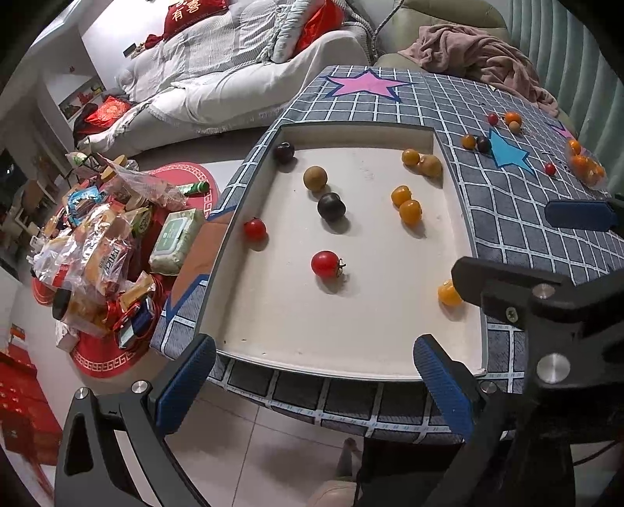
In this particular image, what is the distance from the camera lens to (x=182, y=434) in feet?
2.096

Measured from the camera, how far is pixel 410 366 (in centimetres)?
15.9

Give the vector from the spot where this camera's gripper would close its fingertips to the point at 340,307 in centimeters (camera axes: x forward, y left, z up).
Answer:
(5.9, -2.0, 0.3)

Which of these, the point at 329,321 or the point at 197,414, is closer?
the point at 329,321

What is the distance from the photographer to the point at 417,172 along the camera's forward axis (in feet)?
0.827

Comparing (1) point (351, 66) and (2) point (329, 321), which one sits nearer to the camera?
(2) point (329, 321)

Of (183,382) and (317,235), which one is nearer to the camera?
(183,382)

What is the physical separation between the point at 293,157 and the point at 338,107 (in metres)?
0.176

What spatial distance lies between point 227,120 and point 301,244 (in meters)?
1.255

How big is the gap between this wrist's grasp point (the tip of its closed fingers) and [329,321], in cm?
5.6

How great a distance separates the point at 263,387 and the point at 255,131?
1.532m

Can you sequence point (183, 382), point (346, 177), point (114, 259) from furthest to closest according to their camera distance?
point (114, 259)
point (346, 177)
point (183, 382)

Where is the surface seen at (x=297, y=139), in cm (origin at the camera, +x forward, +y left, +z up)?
(29.9, 2.4, 17.5)

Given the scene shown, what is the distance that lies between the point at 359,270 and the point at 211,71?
189.5cm

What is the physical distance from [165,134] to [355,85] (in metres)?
1.454

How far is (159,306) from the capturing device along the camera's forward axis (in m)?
0.408

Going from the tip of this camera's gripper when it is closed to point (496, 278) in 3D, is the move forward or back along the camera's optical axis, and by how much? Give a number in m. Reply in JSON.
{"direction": "back", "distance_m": 0.065}

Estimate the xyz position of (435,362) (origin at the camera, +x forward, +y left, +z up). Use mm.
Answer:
(83, -49, -39)

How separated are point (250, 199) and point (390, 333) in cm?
18.4

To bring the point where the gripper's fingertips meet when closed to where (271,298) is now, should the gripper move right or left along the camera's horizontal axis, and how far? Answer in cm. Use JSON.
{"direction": "left", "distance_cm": 3.6}

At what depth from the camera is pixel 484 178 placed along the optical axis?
0.778 ft

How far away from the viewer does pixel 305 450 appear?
0.592 meters

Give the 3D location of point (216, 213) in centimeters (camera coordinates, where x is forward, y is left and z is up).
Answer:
(25.9, 11.4, 6.1)

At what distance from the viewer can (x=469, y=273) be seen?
3.09 inches

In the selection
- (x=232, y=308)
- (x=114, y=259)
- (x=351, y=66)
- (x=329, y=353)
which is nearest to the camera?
(x=329, y=353)

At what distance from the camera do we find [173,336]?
0.196m

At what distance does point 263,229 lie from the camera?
0.227 metres
